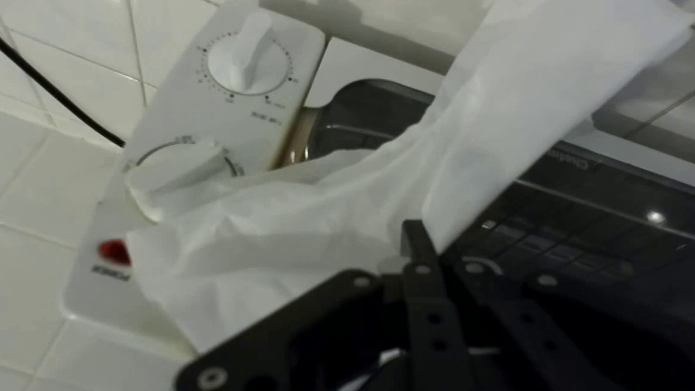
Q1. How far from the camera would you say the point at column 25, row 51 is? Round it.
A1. 37 cm

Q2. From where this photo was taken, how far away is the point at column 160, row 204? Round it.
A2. 18 cm

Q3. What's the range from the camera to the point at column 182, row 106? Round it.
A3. 21 cm

